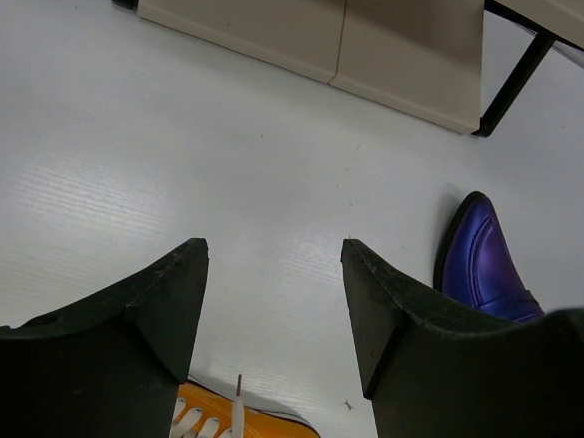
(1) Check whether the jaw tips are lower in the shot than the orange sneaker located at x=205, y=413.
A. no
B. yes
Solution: A
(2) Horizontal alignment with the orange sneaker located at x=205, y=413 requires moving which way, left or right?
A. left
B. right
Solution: A
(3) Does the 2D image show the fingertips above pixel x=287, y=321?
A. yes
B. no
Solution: A
